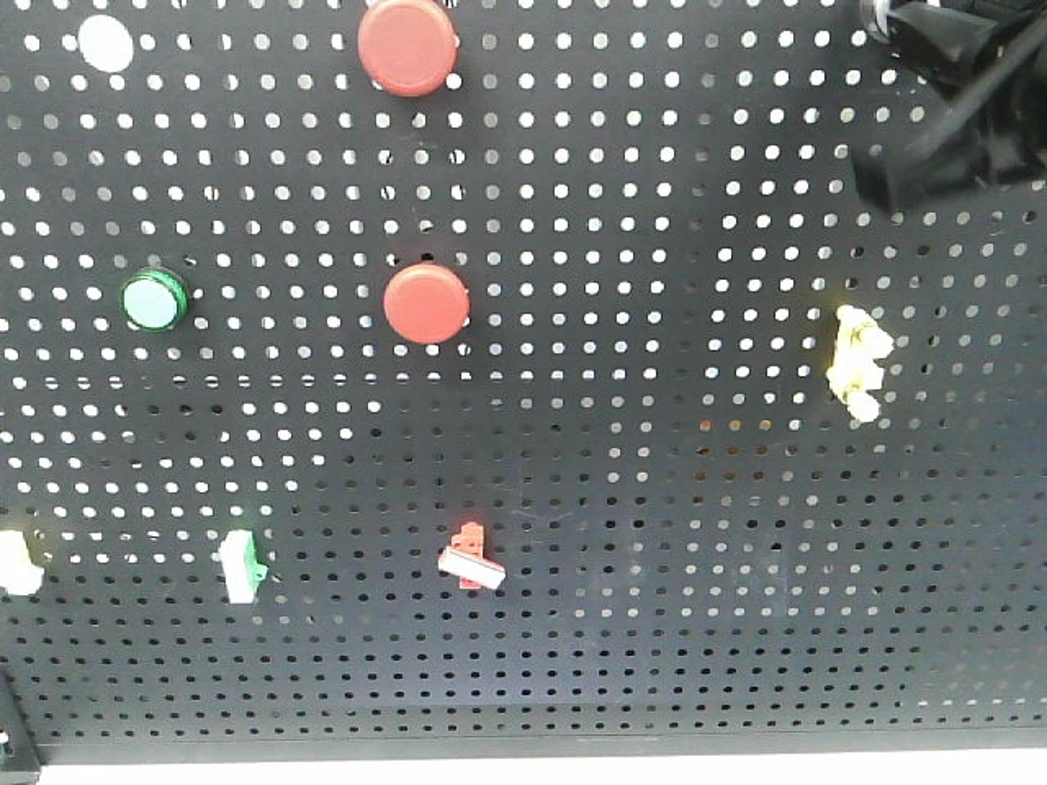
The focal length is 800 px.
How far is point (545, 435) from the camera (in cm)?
42.8
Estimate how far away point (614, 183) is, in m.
0.37
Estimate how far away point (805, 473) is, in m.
0.44
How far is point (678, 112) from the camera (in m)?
0.36
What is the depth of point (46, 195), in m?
0.36
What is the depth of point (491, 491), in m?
0.44
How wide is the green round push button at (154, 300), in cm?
3.1
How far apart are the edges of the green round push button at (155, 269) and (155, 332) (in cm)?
3.0
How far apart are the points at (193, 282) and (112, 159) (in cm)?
6.3
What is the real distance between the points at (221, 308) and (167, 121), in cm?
8.7
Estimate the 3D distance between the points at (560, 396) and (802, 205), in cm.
14.9
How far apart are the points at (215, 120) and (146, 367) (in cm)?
13.0
